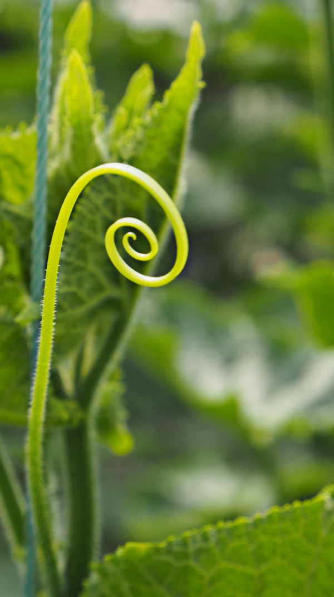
| the spiral coil of tendril at (x=50, y=310) width, estimated | 25 millimeters |
| the spiral coil of tendril at (x=50, y=310) depth | 191 millimeters |
| Euclidean distance the spiral coil of tendril at (x=50, y=310) to the young leaf at (x=117, y=202) | 45 millimeters |
| the young leaf at (x=117, y=202) depth from viewpoint | 227 millimeters |
| est. length of the young leaf at (x=117, y=202) | 82 millimeters |
